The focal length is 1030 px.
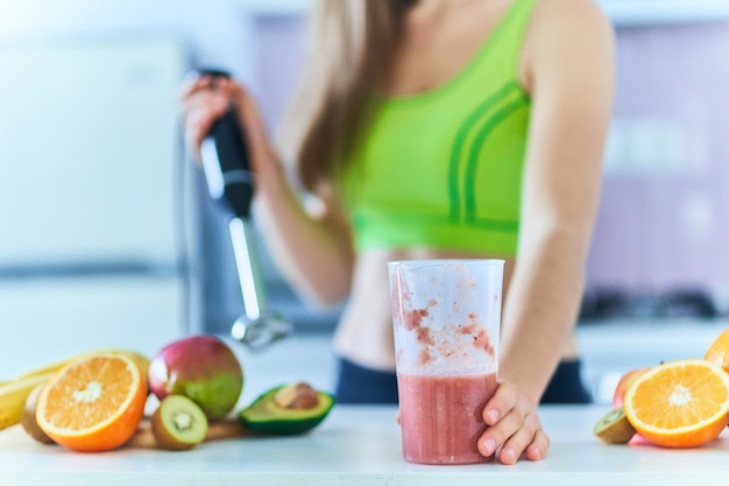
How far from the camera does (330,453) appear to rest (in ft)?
2.76

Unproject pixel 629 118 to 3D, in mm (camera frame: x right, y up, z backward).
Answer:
(753, 354, -2939)

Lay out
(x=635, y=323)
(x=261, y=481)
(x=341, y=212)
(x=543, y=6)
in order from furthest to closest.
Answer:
(x=635, y=323) > (x=341, y=212) > (x=543, y=6) > (x=261, y=481)

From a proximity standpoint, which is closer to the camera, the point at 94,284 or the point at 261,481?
the point at 261,481

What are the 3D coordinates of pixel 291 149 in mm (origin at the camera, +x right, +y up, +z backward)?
(-111, 142, -1577)

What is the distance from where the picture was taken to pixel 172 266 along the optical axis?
286cm

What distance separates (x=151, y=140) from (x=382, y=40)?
153cm

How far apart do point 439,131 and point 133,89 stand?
172cm

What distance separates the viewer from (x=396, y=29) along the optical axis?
4.98 feet

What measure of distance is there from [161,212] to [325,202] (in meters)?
1.36

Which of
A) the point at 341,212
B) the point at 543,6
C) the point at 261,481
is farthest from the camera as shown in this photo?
the point at 341,212

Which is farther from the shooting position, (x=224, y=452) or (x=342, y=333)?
(x=342, y=333)

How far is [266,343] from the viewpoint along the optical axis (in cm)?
110

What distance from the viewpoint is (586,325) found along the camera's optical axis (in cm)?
271

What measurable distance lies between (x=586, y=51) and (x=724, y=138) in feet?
6.12

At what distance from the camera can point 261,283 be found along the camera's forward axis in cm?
116

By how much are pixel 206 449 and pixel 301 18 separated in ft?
7.36

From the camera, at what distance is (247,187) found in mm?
1201

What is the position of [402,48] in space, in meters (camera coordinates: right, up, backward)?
(0.06, 0.28, -1.51)

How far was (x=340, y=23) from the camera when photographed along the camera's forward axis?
5.02 ft

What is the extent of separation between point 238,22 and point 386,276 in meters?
1.68

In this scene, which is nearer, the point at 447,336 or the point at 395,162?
the point at 447,336

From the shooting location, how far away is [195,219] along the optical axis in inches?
113
